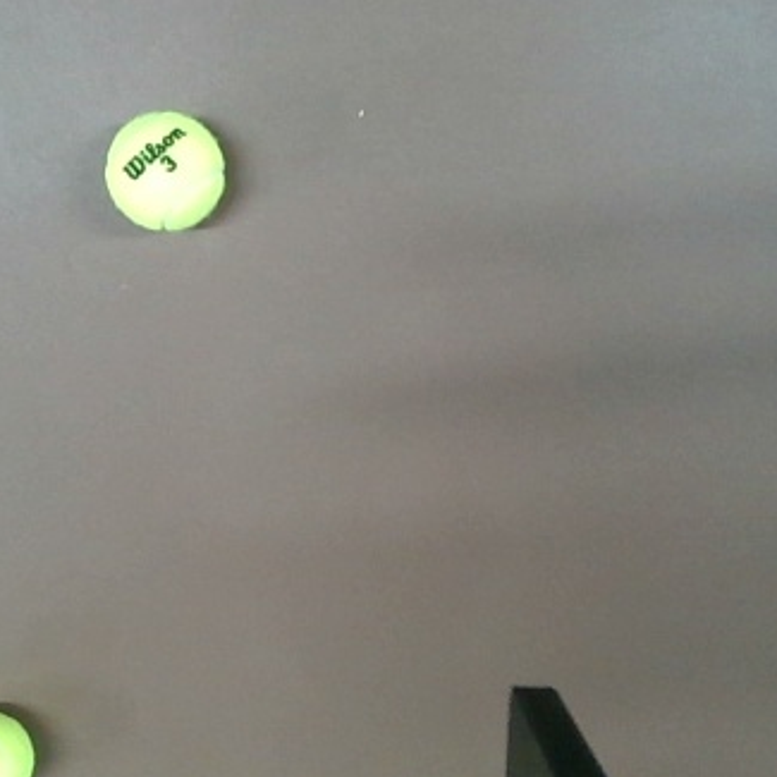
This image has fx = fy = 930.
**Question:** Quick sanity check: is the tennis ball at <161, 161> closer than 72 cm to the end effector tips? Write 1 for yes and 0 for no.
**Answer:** 1

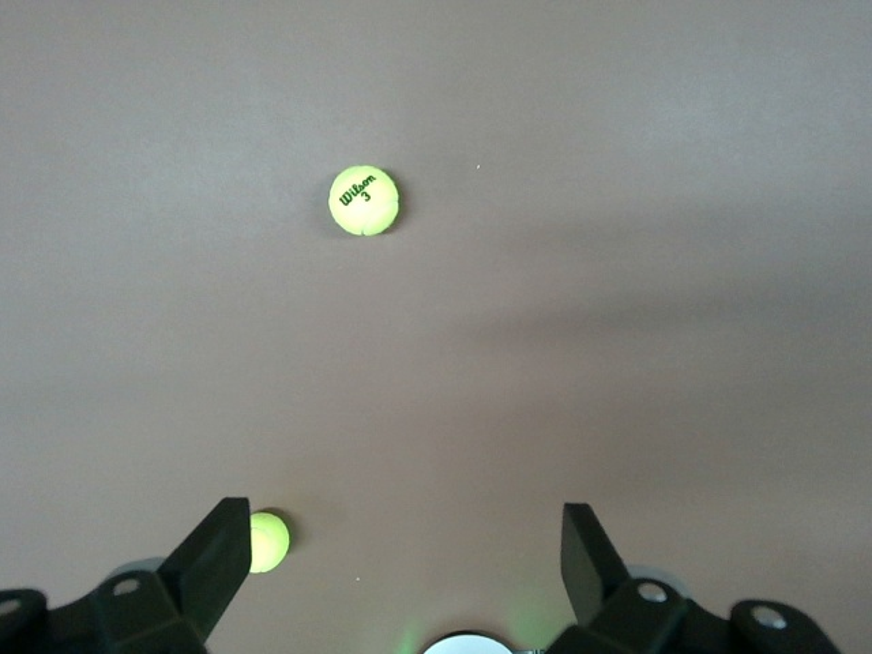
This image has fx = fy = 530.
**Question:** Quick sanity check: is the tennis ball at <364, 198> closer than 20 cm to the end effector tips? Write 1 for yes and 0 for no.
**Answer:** 0

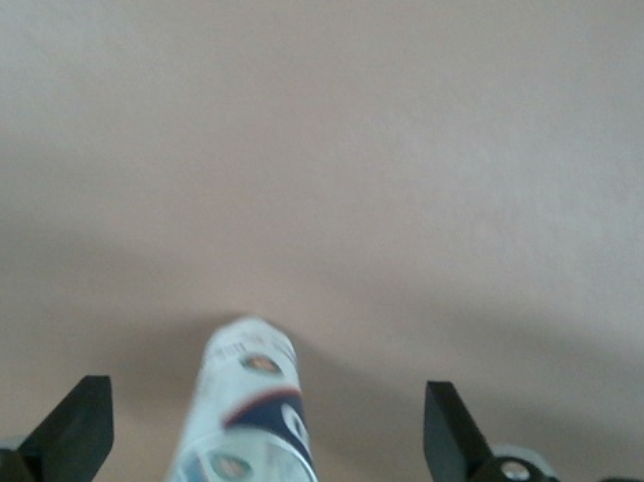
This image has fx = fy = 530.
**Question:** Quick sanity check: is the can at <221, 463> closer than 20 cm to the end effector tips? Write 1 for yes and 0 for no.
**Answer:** 1

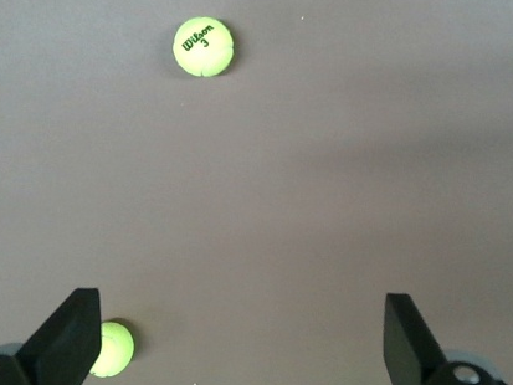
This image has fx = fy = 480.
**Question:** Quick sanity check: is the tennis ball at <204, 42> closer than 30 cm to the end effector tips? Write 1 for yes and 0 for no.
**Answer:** 0

